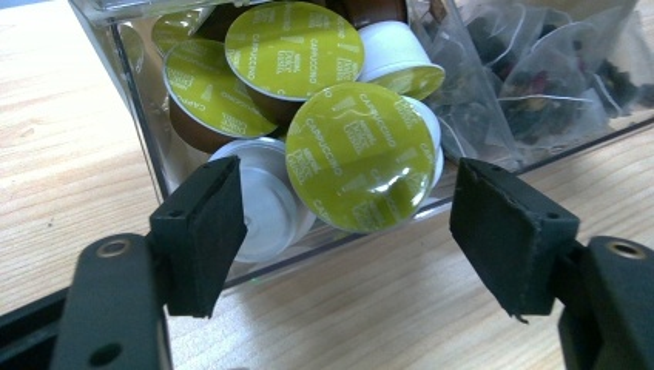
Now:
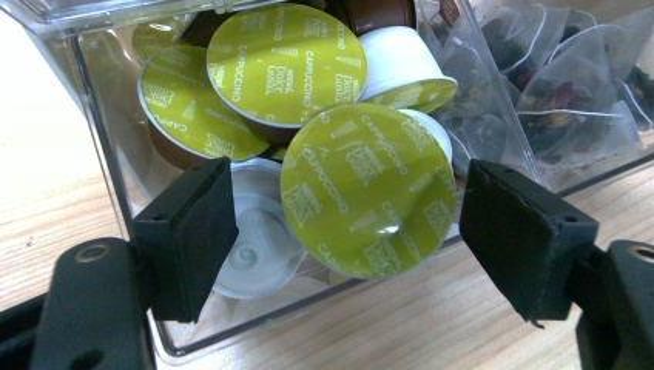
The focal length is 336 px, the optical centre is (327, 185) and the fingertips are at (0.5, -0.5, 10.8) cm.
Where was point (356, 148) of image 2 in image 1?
[353, 121]
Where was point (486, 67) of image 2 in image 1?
[471, 59]
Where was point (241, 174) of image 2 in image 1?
[251, 150]
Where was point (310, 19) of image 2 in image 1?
[314, 14]
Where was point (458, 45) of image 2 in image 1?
[446, 39]
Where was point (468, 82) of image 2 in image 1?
[454, 72]
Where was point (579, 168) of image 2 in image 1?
[555, 150]
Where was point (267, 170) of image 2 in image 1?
[274, 149]
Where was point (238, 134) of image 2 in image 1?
[249, 115]
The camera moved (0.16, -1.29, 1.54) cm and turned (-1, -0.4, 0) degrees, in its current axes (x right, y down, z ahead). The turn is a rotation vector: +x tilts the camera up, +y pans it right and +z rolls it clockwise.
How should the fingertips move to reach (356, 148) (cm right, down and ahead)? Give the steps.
In image 1: (353, 121)
Lens distortion: small
With the camera's turn undone = (353, 121) rotated by (1, 0.4, 0) degrees = (355, 115)
Disparity in y = 115 - 148 = -33 px
Pixels from centre = 115 - 185 = -70 px
Depth = (focal length * move down - pixels from centre * move ahead) / disparity = (336 * (-1.29) - (-70) * 1.54) / (-33) = (-433.44 - (-107.8)) / (-33) = -325.64 / (-33) = 9.9 cm
Right of the camera = (x - centre x) * depth / focal length = (356 - 327) * 9.9 / 336 = 0.9 cm
Down from the camera = (y - centre y) * depth / focal length = (148 - 185) * 9.9 / 336 = -1.1 cm
From the fingertips = (right, down, depth) - fingertips = (0.9, -1.1, 9.9) - (0.5, -0.5, 10.8) = (0.4, -0.6, -0.9) cm
Between the fingers? yes
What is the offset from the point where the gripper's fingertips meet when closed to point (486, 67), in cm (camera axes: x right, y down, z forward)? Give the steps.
In image 1: (471, 59)
Lens distortion: small
With the camera's turn undone = (471, 59) rotated by (1, 0.4, 0) degrees = (475, 52)
Disparity in y = 52 - 67 = -15 px
Pixels from centre = 52 - 185 = -133 px
Depth = (focal length * move down - pixels from centre * move ahead) / disparity = (336 * (-1.29) - (-133) * 1.54) / (-15) = (-433.44 - (-204.82)) / (-15) = -228.62 / (-15) = 15.2 cm
Right of the camera = (x - centre x) * depth / focal length = (486 - 327) * 15.2 / 336 = 7.2 cm
Down from the camera = (y - centre y) * depth / focal length = (67 - 185) * 15.2 / 336 = -5.3 cm
From the fingertips = (right, down, depth) - fingertips = (7.2, -5.3, 15.2) - (0.5, -0.5, 10.8) = (6.7, -4.8, 4.4) cm
Between the fingers? no
